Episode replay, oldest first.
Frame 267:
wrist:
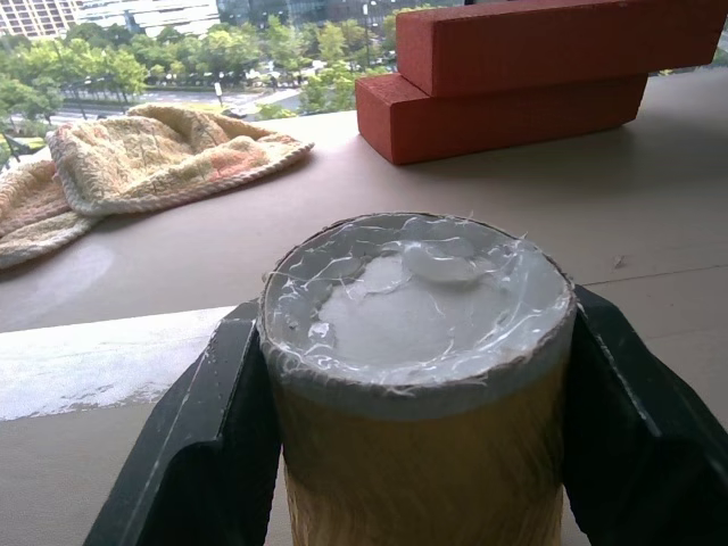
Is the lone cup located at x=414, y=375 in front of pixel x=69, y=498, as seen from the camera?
Yes.
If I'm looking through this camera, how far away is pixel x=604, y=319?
2.8 inches.
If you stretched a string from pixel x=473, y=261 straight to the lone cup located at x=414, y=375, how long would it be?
1.2 inches.
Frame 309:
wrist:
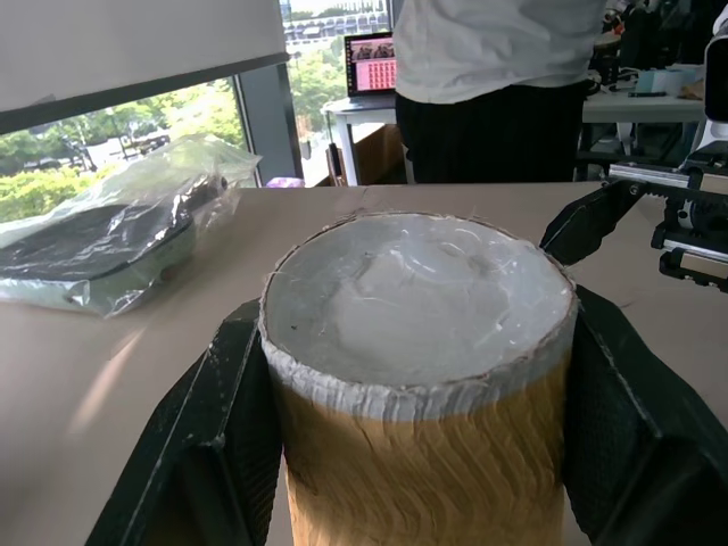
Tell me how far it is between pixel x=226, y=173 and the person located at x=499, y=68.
18.5 inches.
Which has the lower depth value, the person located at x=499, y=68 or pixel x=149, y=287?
Pixel x=149, y=287.
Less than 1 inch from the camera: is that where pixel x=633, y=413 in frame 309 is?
No.
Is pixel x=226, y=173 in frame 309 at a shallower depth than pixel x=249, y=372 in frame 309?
No.
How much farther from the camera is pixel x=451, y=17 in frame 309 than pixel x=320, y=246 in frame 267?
24.6 inches.
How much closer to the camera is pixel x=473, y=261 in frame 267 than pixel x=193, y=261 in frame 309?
16.8 inches.
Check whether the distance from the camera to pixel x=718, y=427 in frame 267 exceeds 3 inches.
No.
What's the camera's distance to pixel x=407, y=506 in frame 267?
2.6 inches.
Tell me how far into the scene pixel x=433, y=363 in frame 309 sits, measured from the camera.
2.5 inches.
